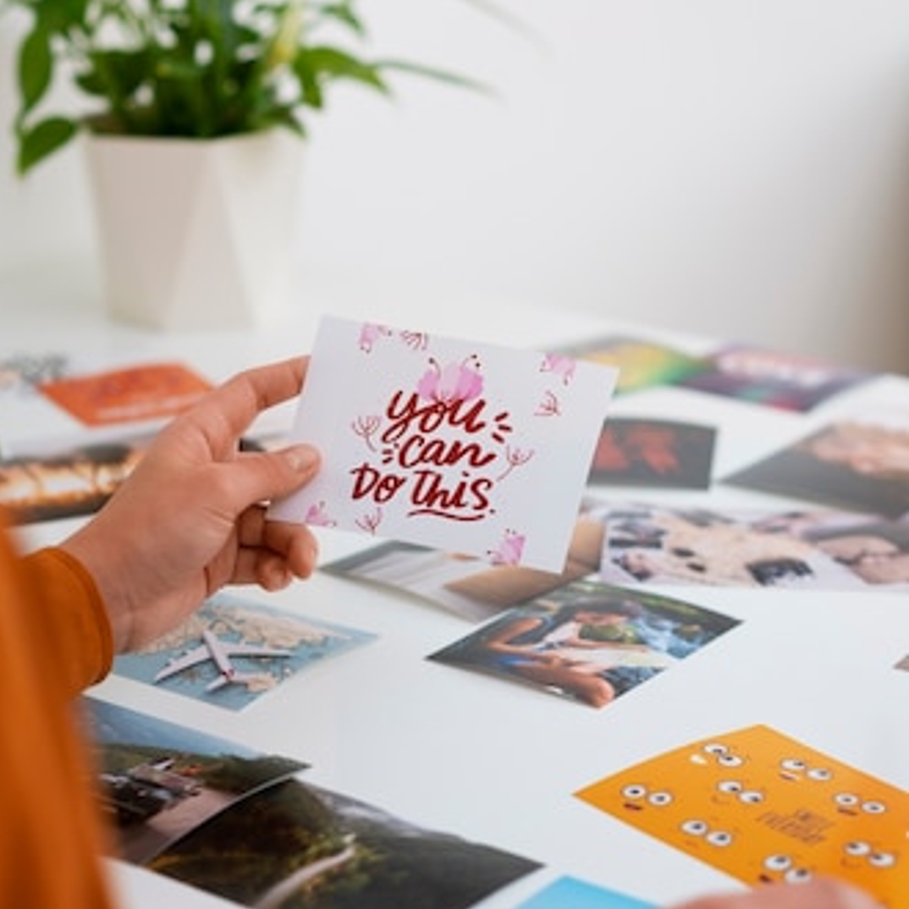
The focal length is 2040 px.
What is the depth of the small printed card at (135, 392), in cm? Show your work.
Endpoints: (49, 401), (211, 385)
Actual size ≈ 12.7 cm
Apparent size = sqrt((211 - 49)^2 + (401 - 385)^2) = 163 px
Depth = focal length * actual size / apparent size = 2040 * 12.7 / 163 = 158.9 cm
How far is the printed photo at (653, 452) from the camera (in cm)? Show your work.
Endpoints: (595, 450), (713, 461)
Actual size ≈ 8.6 cm
Apparent size = sqrt((713 - 595)^2 + (461 - 450)^2) = 119 px
Depth = focal length * actual size / apparent size = 2040 * 8.6 / 119 = 147.4 cm
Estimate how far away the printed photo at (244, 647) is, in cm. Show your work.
Endpoints: (114, 673), (371, 637)
Actual size ≈ 14.4 cm
Apparent size = sqrt((371 - 114)^2 + (673 - 637)^2) = 260 px
Depth = focal length * actual size / apparent size = 2040 * 14.4 / 260 = 113.0 cm
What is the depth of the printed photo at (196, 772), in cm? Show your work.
Endpoints: (86, 701), (306, 767)
Actual size ≈ 11.1 cm
Apparent size = sqrt((306 - 86)^2 + (767 - 701)^2) = 230 px
Depth = focal length * actual size / apparent size = 2040 * 11.1 / 230 = 98.5 cm
